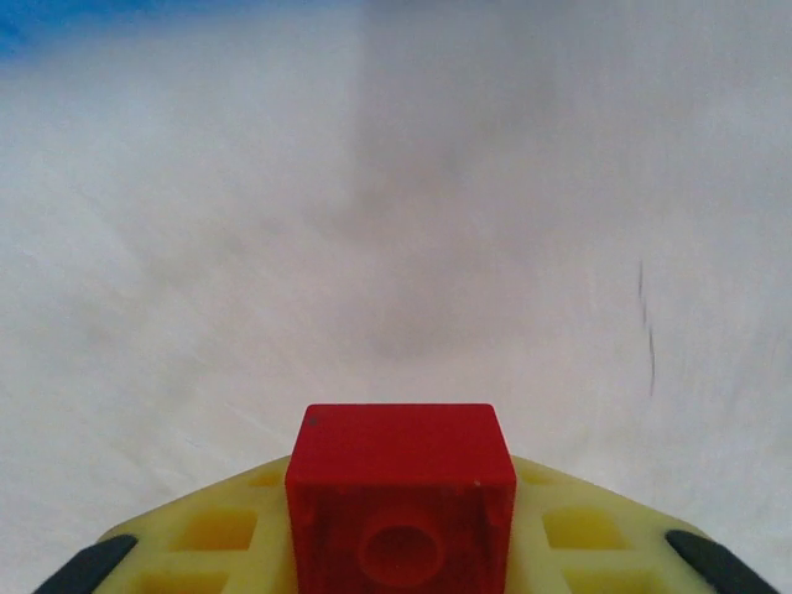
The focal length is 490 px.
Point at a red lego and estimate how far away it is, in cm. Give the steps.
Position in the image: (400, 489)
Opposite edges: (288, 499), (512, 499)
Size in the image = 512 - 288 = 224 px
Real size: about 2.9 cm
Depth = focal length * real size / size in the image = 490 * 2.9 / 224 = 6.3 cm
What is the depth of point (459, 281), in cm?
17.1
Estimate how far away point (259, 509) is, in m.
0.070
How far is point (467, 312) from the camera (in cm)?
17.2
